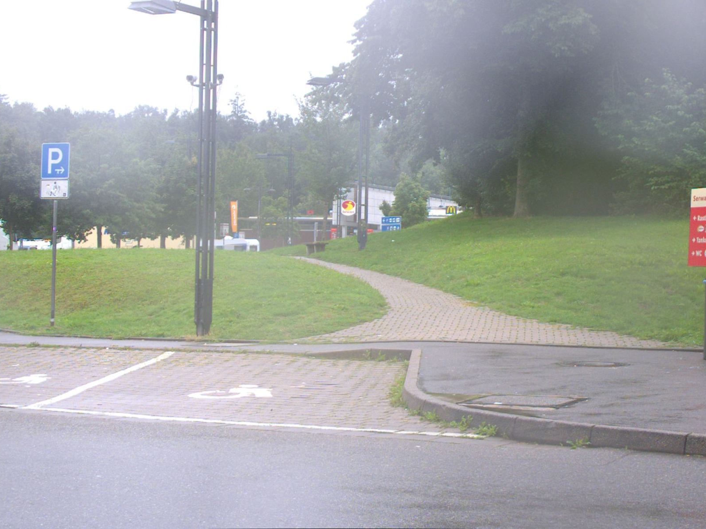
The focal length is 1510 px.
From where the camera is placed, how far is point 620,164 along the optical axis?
157 feet

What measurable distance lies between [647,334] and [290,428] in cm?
937

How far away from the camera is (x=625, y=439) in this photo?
36.4 ft

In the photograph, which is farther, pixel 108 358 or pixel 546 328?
pixel 546 328

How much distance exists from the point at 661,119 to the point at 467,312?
66.4 feet

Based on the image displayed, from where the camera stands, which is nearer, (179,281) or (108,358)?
(108,358)

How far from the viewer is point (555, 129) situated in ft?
149

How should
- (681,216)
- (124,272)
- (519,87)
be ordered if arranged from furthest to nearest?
(519,87) > (681,216) > (124,272)

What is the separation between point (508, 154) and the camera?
1955 inches

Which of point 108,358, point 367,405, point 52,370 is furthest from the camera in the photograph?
point 108,358

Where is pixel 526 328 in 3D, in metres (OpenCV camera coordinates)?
(2.57, 0.94, 22.47)

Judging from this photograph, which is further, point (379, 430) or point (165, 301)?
point (165, 301)

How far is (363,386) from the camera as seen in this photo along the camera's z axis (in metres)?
16.1

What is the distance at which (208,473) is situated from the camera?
10074 mm

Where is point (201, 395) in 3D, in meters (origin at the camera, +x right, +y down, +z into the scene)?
(-1.58, 1.36, 15.80)

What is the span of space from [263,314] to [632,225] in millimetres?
17652

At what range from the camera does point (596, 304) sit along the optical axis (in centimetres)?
2639

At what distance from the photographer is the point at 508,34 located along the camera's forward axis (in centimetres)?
4572

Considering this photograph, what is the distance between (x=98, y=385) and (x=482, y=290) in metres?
13.6

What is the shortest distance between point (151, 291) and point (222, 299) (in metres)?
4.51

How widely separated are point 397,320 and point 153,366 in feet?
20.3

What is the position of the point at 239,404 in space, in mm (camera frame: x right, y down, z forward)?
(-1114, 1370, 14853)

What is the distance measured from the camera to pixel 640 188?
4789cm
